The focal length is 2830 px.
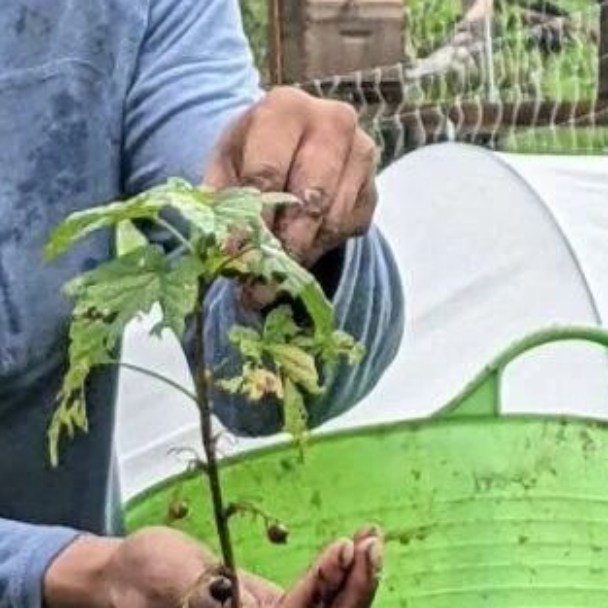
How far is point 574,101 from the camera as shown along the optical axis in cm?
832

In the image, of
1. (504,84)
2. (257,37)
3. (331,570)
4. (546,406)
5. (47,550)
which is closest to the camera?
(331,570)

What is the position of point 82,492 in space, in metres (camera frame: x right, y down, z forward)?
(-0.17, 0.14, 2.16)

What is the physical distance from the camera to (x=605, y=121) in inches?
319

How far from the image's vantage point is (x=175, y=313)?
122cm

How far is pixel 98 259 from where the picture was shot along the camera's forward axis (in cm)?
202

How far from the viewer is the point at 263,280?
1428 millimetres

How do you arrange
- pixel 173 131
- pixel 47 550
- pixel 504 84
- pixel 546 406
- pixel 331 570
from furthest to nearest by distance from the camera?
pixel 504 84 → pixel 546 406 → pixel 173 131 → pixel 47 550 → pixel 331 570

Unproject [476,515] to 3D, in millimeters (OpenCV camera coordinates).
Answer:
(126, 154, 2071)

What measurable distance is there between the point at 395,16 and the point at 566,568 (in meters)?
6.08

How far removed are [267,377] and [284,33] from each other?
7.11m

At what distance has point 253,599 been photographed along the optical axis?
1360 mm

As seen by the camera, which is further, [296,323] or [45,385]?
[45,385]

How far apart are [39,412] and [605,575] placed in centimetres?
43

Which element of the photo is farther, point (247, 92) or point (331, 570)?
point (247, 92)

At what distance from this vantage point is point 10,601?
1.51 metres

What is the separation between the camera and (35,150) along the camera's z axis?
2015 mm

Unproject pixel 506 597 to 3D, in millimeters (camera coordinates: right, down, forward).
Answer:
(147, 213, 2067)

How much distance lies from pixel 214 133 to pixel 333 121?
0.42 metres

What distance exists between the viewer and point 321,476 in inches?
81.7

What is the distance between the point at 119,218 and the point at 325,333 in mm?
108

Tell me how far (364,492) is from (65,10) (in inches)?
16.3

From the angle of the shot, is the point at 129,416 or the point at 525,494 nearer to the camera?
the point at 525,494
